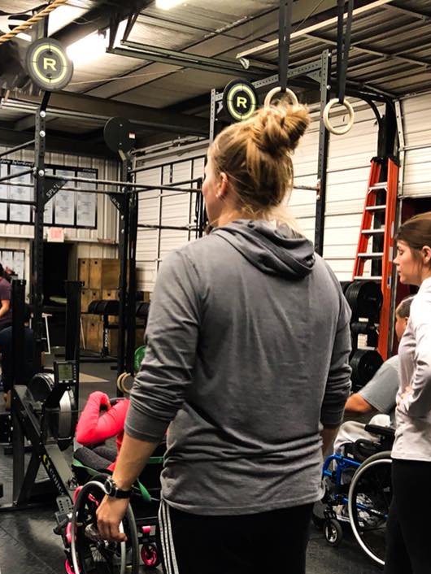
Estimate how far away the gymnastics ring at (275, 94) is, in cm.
271.3
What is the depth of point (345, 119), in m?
3.297
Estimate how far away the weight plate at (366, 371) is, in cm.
645.7
